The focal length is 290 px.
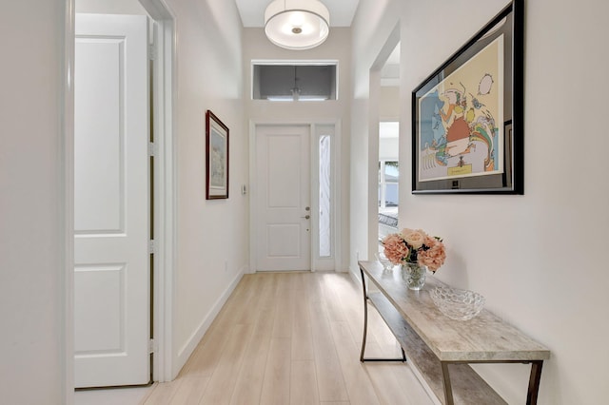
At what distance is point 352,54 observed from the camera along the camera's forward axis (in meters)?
4.16

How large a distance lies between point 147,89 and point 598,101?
206 centimetres

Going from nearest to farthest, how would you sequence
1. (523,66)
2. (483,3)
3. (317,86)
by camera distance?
(523,66) → (483,3) → (317,86)

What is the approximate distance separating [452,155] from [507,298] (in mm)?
690

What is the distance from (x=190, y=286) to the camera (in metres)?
2.16

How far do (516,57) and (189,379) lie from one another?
7.75 ft

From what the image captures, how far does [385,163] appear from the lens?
8789mm

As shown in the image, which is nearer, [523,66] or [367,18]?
[523,66]

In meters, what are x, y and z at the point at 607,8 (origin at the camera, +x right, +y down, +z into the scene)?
(0.76, -0.48, 0.72)

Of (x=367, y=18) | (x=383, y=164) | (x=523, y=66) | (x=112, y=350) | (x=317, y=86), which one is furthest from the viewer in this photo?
(x=383, y=164)

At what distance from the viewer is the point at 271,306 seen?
120 inches

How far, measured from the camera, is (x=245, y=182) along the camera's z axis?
4285 millimetres

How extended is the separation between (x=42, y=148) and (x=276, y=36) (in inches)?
99.6

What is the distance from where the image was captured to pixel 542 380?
917mm

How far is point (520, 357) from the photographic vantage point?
0.87m

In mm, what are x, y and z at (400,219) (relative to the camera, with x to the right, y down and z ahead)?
(732, 127, 2213)

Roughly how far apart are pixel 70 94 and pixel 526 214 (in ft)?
5.24

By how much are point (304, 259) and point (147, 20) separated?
3.45 metres

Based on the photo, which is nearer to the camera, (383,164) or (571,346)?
(571,346)

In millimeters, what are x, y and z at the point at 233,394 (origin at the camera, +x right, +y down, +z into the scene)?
(-423, 1143, 1725)

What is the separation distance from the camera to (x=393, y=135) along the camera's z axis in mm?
8281

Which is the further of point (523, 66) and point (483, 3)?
point (483, 3)

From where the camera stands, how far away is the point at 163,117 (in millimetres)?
1822
